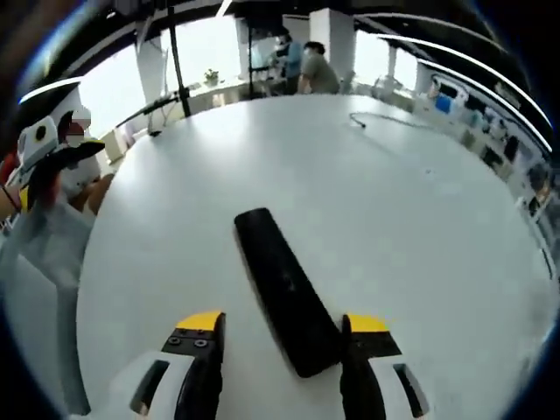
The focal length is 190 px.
From this photo, how wide is the long black remote control at pixel (310,337)? No need to be exact.
Answer: The long black remote control at pixel (310,337) has a width of 0.04m.
Work out whether the long black remote control at pixel (310,337) or the potted green plant at pixel (211,76) is the more distant one.
Answer: Ranking the long black remote control at pixel (310,337) and the potted green plant at pixel (211,76) by depth, the farther comes out as the potted green plant.
